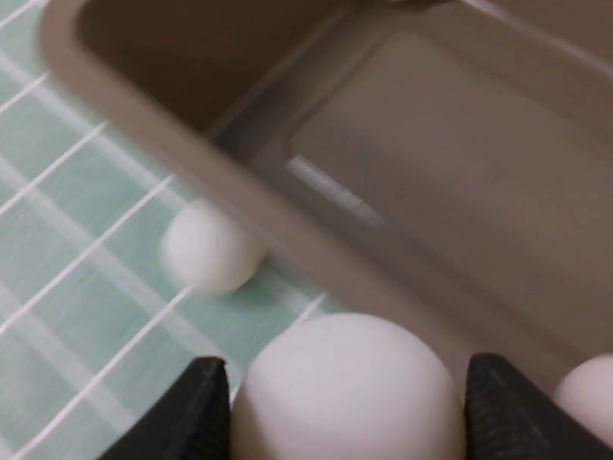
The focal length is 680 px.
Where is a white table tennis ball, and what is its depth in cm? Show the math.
Position in the image: (347, 413)
Endpoints: (235, 401), (460, 401)
Span in pixels = 460 − 235 = 225 px
Physical span ≈ 3.7 cm
Distance from the camera = focal length × physical span / span in pixels = 680 × 3.7 / 225 = 11.2 cm
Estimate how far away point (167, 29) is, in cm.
27.9
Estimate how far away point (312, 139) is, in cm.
31.6
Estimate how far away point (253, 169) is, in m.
0.31
